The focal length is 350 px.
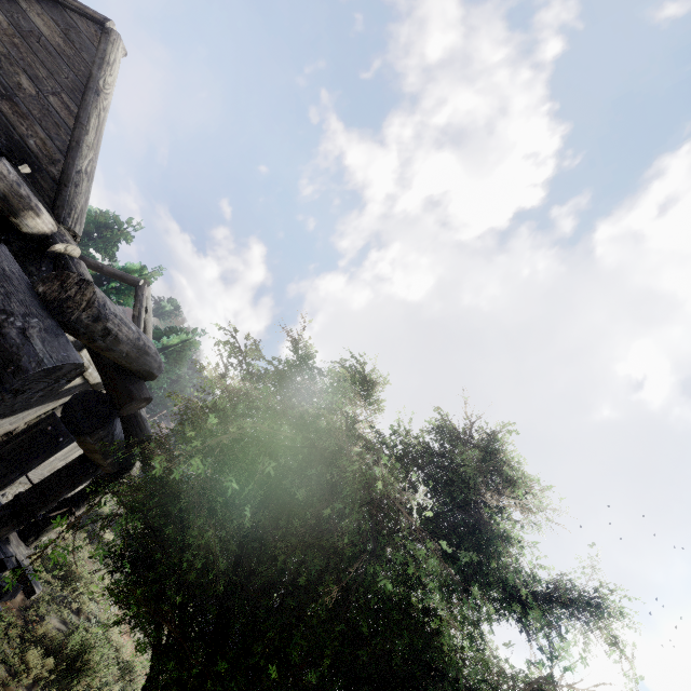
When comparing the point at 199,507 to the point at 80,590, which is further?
the point at 80,590

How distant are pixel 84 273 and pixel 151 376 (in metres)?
1.81

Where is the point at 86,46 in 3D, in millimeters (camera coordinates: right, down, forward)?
(-4953, -5718, 6617)

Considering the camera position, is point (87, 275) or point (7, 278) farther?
point (87, 275)

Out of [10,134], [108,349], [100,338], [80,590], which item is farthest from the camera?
[80,590]

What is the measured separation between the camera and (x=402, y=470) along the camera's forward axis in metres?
5.92

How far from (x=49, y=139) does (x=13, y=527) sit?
5.97 meters

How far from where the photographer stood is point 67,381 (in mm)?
2660

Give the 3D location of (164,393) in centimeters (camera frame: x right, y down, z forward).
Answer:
(-2324, 618, 4441)

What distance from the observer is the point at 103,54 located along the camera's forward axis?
6633mm

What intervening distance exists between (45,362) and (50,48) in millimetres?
7569

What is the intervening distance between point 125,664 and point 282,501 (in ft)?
43.6

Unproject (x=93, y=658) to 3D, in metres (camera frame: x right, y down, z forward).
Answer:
(-6.69, 8.30, 9.17)

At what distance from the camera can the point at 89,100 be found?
6.05m

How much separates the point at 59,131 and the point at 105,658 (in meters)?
13.9

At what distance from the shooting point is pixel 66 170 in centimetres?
536

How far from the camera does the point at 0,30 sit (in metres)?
6.01

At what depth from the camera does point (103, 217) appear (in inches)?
1133

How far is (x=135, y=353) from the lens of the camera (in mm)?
3959

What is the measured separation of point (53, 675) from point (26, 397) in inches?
410

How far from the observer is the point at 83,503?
7254 mm

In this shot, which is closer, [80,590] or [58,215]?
[58,215]

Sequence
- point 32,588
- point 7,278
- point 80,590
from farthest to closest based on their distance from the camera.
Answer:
point 80,590
point 32,588
point 7,278
